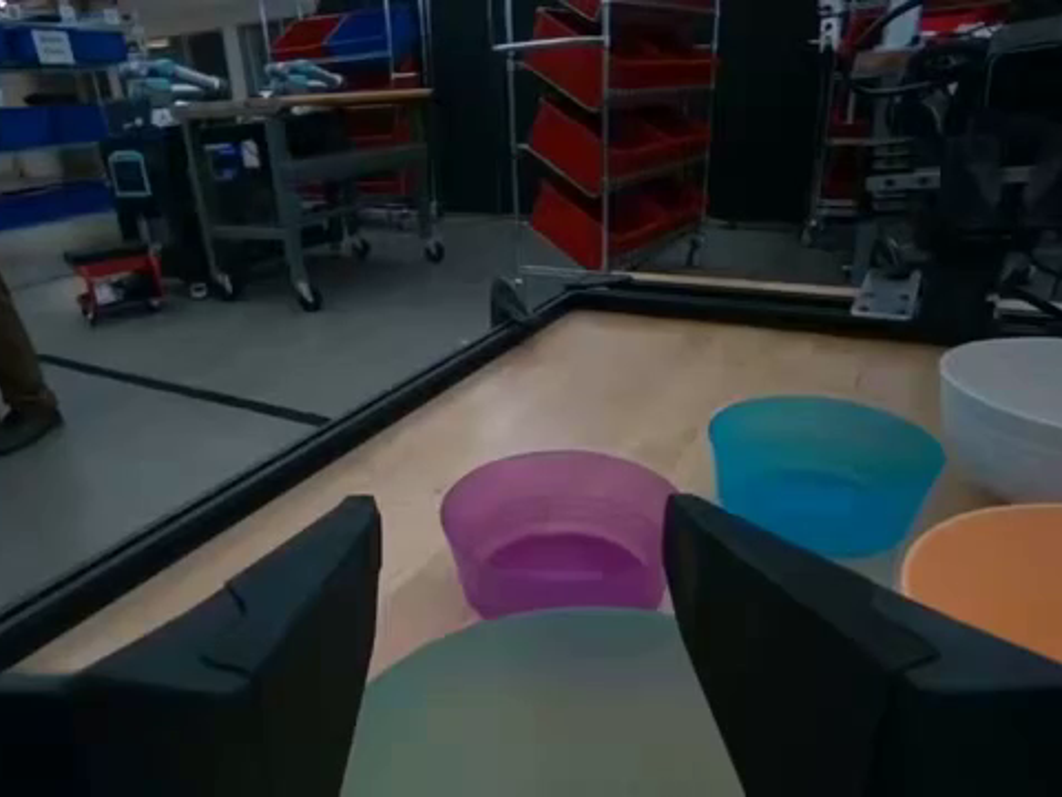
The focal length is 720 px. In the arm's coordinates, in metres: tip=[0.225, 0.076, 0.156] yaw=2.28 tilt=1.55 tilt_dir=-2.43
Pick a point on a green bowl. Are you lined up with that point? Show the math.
Green bowl: pixel (540, 709)
Going straight down, the gripper lands: below the picture
Gap right in the picture ≈ 0.008 m
Gap up in the picture ≈ 0.079 m
Picture right, in the arm's axes = (cos(yaw), sin(yaw)) = (cos(2.28), sin(2.28)) = (-0.651, 0.759)
Picture up, in the arm's axes = (-sin(yaw), cos(yaw)) = (-0.759, -0.651)
Move = gap right * picture right + gap up * picture up = 0.008 * (-0.651, 0.759) + 0.079 * (-0.759, -0.651) = (-0.065, -0.045) m
Target = tip + move = (0.225, 0.076) + (-0.065, -0.045) = (0.160, 0.031) m
Distance to move = sqrt((-0.065)^2 + (-0.045)^2) = 0.079 m
Lined up (within 0.02 m)? 0.079 >= 0.02, so no
